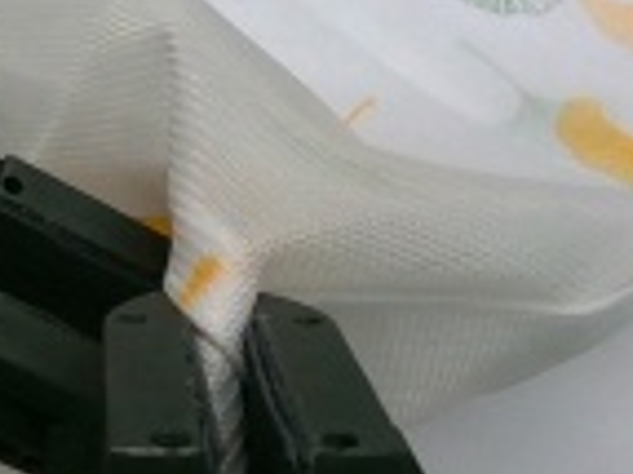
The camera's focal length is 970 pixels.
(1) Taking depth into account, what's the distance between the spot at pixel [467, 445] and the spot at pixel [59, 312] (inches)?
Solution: My estimate is 5.2 in.
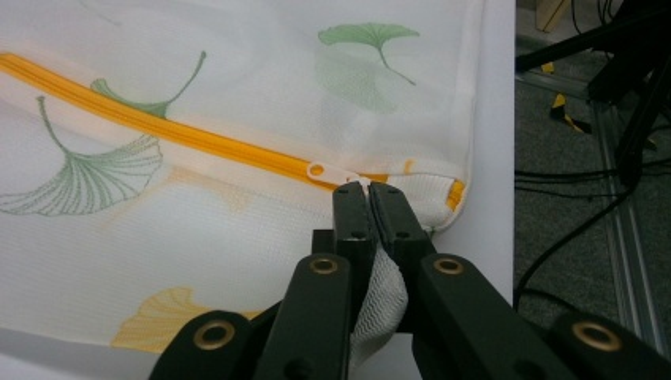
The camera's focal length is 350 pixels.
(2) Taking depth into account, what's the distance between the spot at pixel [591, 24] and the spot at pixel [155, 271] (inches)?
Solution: My estimate is 70.0 in.
